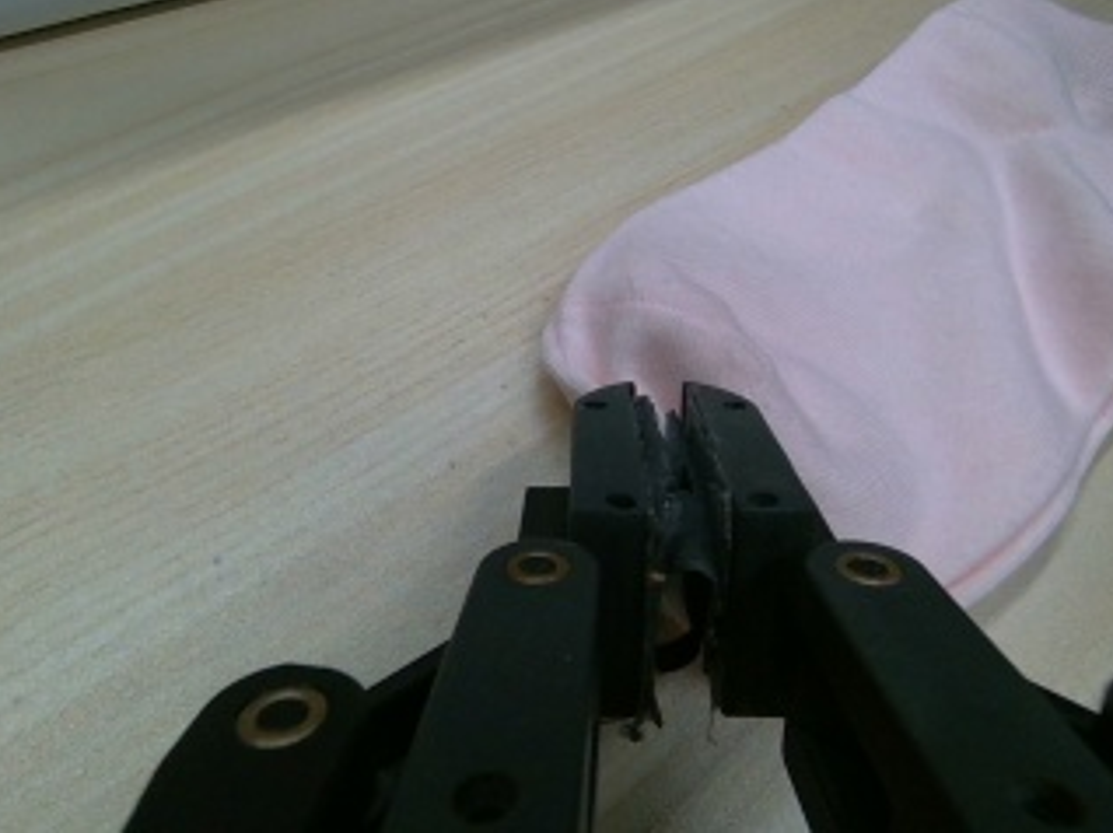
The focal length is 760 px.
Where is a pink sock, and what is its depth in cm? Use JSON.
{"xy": [929, 278], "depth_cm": 13.7}
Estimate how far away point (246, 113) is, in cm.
14.8
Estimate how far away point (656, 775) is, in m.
0.10
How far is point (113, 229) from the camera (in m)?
0.13
